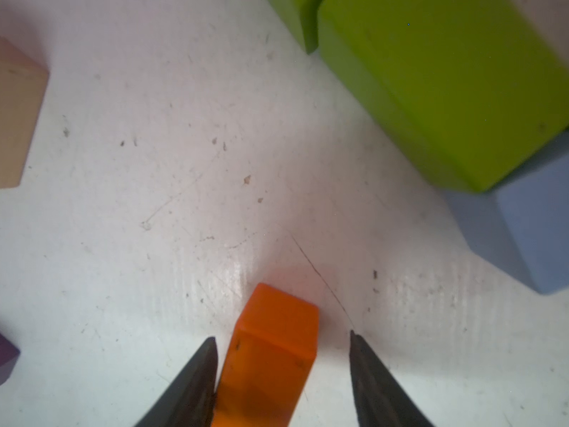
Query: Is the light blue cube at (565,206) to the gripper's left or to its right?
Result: right
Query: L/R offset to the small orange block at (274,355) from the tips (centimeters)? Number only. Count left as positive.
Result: +0.5
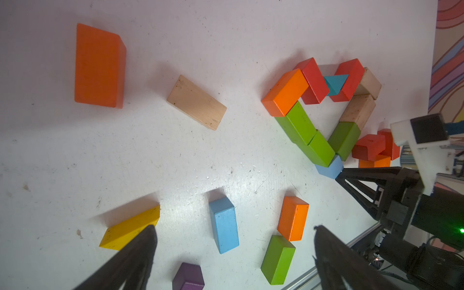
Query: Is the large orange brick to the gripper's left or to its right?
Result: left
